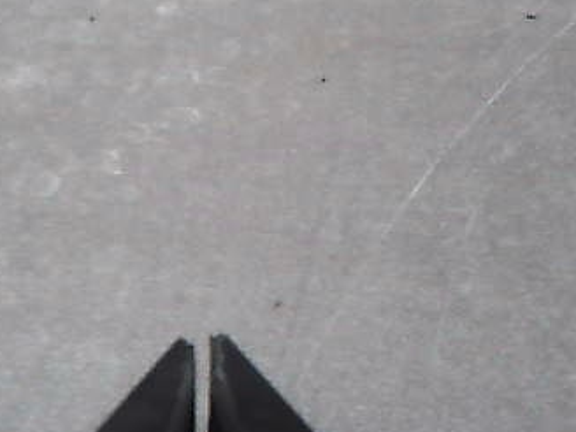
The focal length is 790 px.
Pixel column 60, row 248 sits 30.2 centimeters from the camera.
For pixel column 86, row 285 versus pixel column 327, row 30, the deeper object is pixel column 327, row 30.
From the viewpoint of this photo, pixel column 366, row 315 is 28.2 centimeters away.
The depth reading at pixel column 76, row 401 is 25.7 centimeters.
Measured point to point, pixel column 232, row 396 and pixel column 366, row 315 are 18.2 centimeters apart.
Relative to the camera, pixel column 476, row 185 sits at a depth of 32.6 centimeters.
